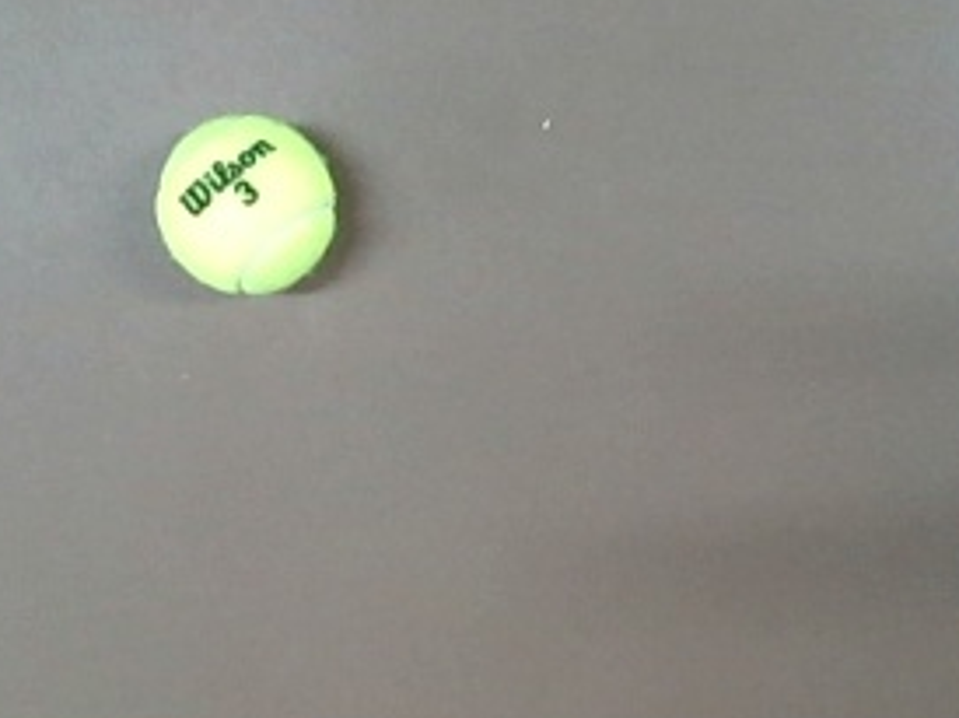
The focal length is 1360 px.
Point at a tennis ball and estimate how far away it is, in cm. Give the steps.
Position in the image: (246, 194)
Endpoints: (155, 204), (334, 204)
Span in the image = 334 - 155 = 179 px
True span: about 6.7 cm
Distance = focal length * true span / span in the image = 1360 * 6.7 / 179 = 50.9 cm
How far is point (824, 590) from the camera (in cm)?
58.9
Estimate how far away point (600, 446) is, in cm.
57.8
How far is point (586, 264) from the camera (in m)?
0.562
